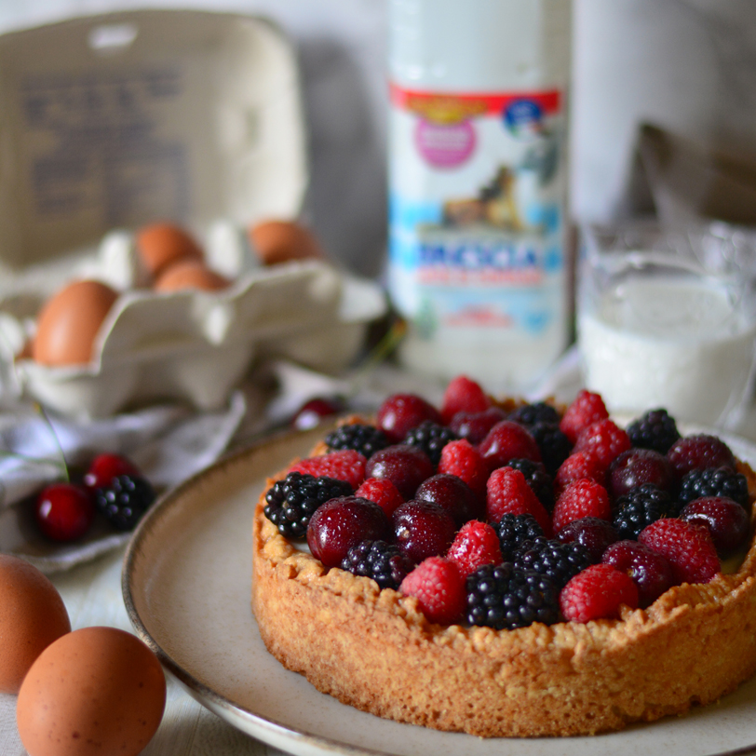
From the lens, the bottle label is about 23.7 in away.
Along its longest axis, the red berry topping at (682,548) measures 0.9 in.
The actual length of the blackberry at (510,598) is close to 1.0 in.
